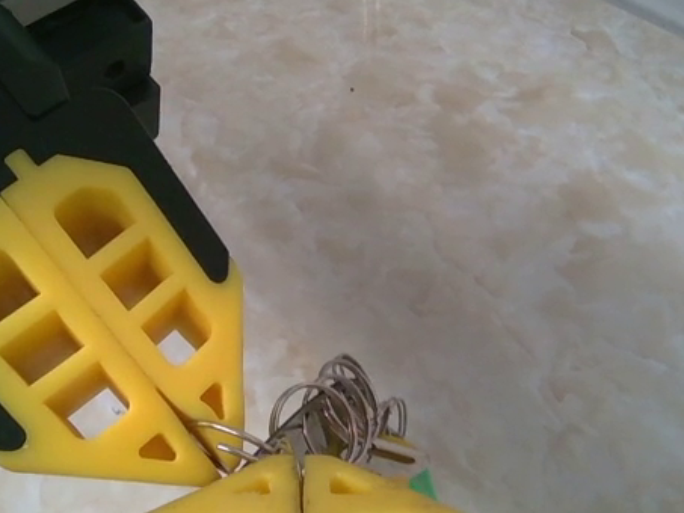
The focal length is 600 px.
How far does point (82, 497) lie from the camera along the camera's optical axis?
28.7cm

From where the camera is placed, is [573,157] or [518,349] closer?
[518,349]

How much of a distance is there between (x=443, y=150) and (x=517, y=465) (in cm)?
22.9

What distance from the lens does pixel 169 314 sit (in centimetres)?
10.8

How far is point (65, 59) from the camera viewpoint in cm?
12.4

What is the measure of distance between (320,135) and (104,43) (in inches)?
12.92

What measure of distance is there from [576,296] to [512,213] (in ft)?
0.233

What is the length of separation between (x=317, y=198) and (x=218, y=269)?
1.000ft

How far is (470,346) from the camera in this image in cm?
33.9

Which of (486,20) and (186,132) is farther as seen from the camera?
(486,20)

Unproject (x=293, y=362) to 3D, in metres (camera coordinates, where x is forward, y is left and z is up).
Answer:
(0.333, 0.027, -0.060)

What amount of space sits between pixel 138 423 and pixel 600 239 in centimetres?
34.8

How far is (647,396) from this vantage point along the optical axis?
31.9cm

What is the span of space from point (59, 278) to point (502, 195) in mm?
354

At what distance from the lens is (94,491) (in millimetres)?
289

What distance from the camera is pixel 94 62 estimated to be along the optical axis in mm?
130

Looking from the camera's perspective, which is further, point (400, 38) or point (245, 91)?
point (400, 38)

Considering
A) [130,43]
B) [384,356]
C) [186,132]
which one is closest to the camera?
[130,43]

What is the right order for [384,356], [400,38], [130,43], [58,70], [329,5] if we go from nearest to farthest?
1. [58,70]
2. [130,43]
3. [384,356]
4. [400,38]
5. [329,5]

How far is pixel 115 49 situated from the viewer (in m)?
0.132

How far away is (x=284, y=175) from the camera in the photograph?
1.394 feet

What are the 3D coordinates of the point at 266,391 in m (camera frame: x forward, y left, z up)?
(0.322, 0.042, -0.074)

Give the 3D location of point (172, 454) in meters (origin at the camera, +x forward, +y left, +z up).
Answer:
(0.104, 0.030, -0.036)
